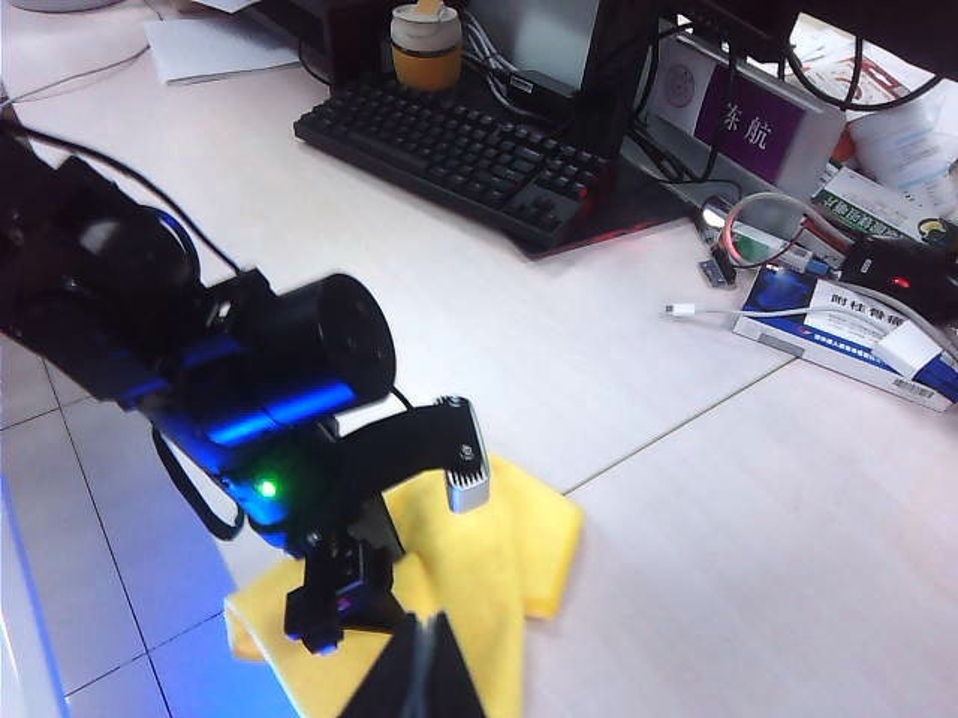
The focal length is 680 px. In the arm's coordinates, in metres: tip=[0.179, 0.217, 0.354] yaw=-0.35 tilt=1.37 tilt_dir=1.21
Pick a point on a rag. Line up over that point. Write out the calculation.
Rag: pixel (523, 554)
Spot straight below the gripper: below the image
Gap right in the image ≈ 0.052 m
Gap up in the image ≈ 0.197 m
Image right, in the arm's axes = (cos(yaw), sin(yaw)) = (cos(-0.35), sin(-0.35)) = (0.939, -0.343)
Image up, in the arm's axes = (-sin(yaw), cos(yaw)) = (0.343, 0.939)
Move = gap right × image right + gap up × image up = 0.052 × (0.939, -0.343) + 0.197 × (0.343, 0.939) = (0.116, 0.167) m
Goal = tip + move = (0.179, 0.217) + (0.116, 0.167) = (0.295, 0.384) m
Distance to move = √(0.116² + 0.167²) = 0.203 m
Lined up to begin with (within 0.02 m)? 0.203 ≥ 0.02, so no
